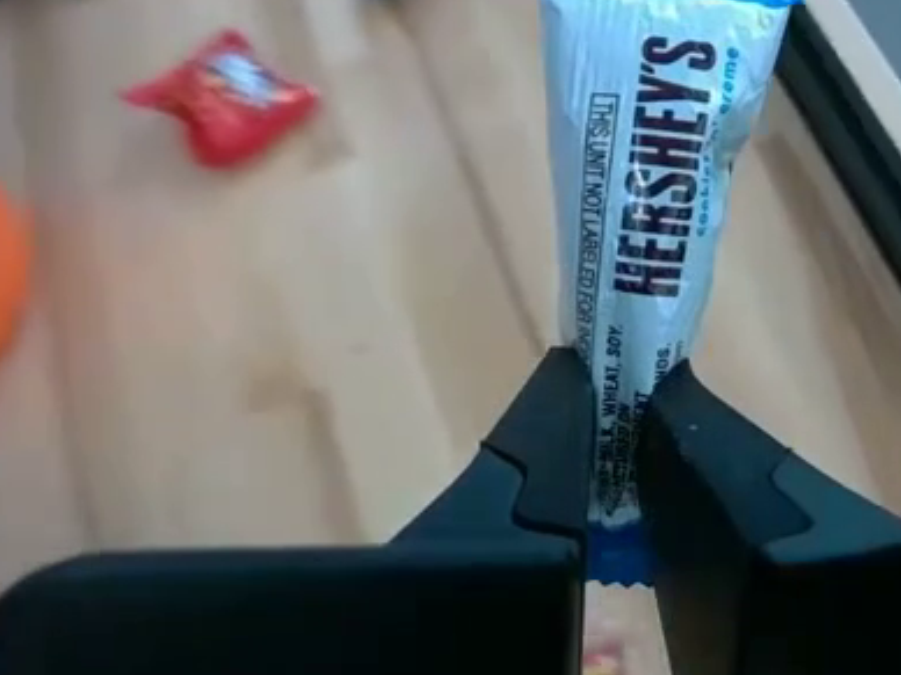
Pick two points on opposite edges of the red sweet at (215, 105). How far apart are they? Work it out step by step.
Actual size: about 4.9 cm
Endpoints: (187, 139), (254, 59)
Apparent size = sqrt((254 - 187)^2 + (139 - 59)^2) = 104 px
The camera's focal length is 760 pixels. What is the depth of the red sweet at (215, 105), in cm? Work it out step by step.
Distance = focal length * actual size / apparent size = 760 * 4.9 / 104 = 35.8 cm
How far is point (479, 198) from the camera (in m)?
0.33
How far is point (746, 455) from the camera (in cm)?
7.4
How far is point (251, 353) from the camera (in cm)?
33.2
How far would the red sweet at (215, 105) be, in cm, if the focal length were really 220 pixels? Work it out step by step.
Distance = focal length * actual size / apparent size = 220 * 4.9 / 104 = 10.4 cm
